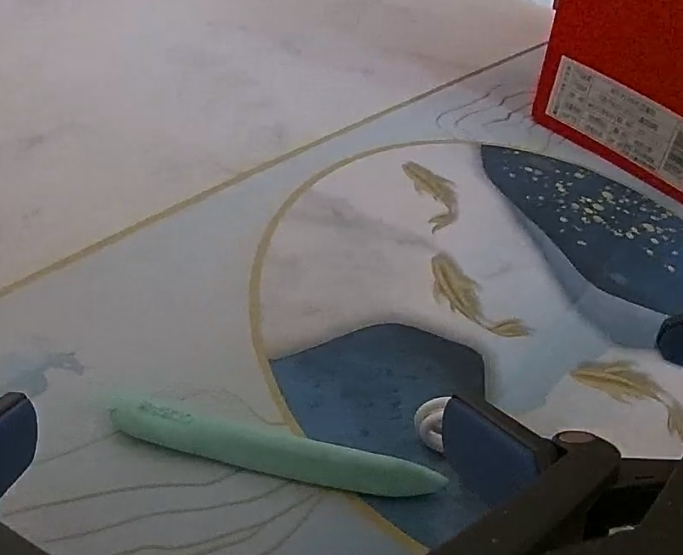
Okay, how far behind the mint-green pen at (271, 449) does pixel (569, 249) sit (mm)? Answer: 104
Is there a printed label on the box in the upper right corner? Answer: Yes, there is.
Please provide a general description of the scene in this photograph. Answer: The photograph shows a pale surface decorated with blue shapes, gold lines and golden fish. A long mint-green object with a tapered end lies on it near the dark gripper, and a white looped item is partly hidden behind one of the gripper's fingers. A red box bearing a white label stands in the upper right corner.
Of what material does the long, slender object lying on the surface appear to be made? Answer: It appears to be plastic.
